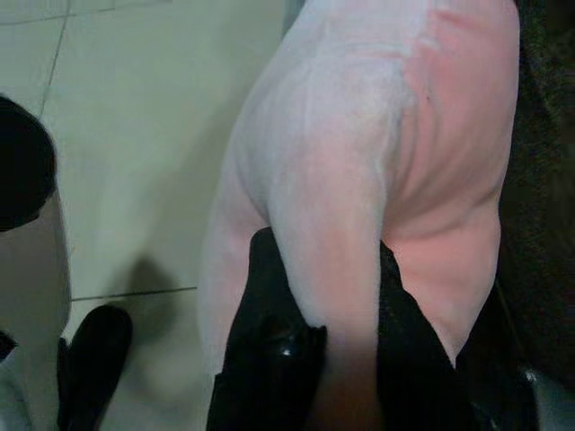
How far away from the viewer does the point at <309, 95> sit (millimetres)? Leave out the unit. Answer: 73
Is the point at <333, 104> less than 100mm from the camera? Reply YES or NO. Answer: YES
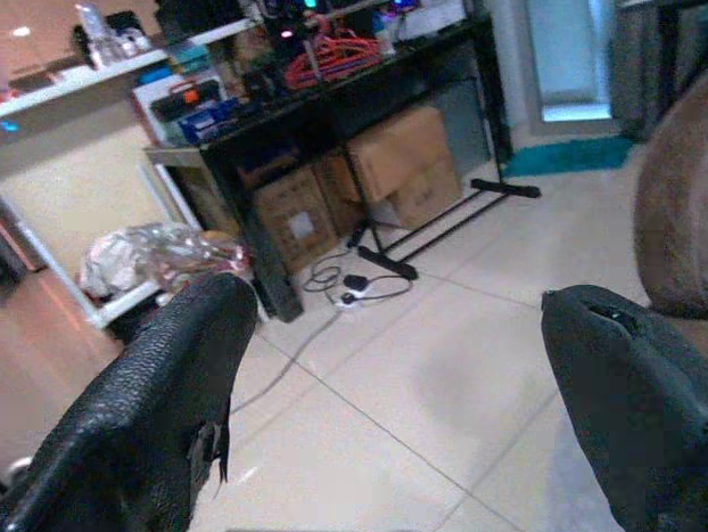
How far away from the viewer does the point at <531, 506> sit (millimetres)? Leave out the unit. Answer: 869
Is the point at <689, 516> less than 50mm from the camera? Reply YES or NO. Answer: NO
